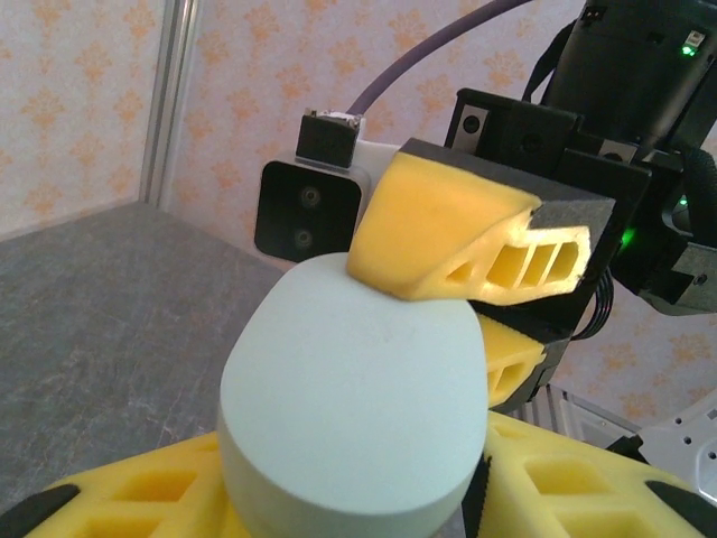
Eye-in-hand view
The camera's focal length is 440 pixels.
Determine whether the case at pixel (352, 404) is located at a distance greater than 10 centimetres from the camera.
nope
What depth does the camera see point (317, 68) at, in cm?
65.9 centimetres
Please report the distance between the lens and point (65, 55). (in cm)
55.0 centimetres
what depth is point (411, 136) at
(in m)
0.654 metres
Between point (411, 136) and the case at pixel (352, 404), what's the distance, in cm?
63.9 centimetres
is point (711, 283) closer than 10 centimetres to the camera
nope
